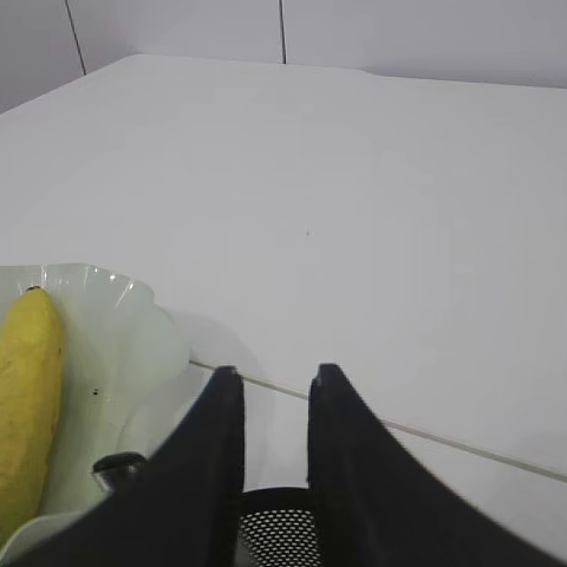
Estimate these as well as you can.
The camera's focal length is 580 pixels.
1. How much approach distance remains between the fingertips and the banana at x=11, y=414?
14.3 centimetres.
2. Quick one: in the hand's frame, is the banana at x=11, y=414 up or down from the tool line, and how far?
Down: 12.1 centimetres.
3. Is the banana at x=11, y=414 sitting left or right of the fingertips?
Left.
